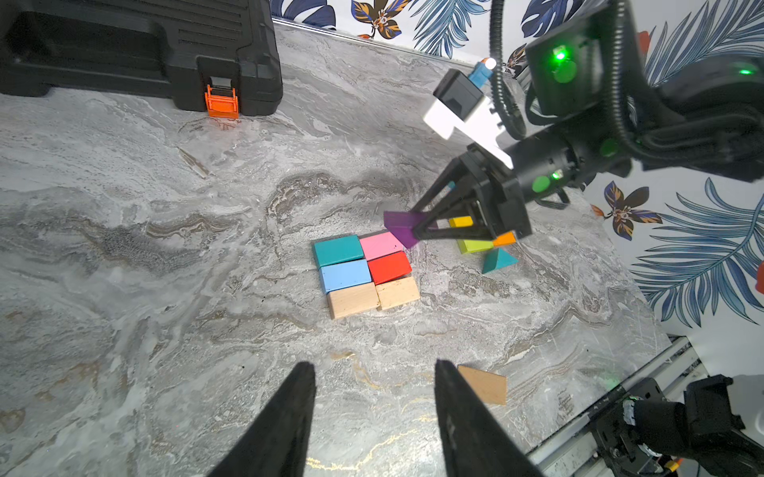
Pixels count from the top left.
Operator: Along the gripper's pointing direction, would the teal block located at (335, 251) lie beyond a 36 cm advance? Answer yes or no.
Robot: No
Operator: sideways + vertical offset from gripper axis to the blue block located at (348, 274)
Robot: Left by 3.4 cm and down by 11.0 cm
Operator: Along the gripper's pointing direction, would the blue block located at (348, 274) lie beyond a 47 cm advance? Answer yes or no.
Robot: No
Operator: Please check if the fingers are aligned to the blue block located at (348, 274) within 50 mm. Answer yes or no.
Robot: No
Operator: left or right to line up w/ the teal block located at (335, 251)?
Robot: Left
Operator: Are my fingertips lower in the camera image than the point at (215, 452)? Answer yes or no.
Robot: No
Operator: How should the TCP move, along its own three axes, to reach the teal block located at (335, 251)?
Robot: Left by 5.1 cm, down by 9.0 cm and forward by 22.4 cm
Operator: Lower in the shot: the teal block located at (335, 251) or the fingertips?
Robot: The fingertips
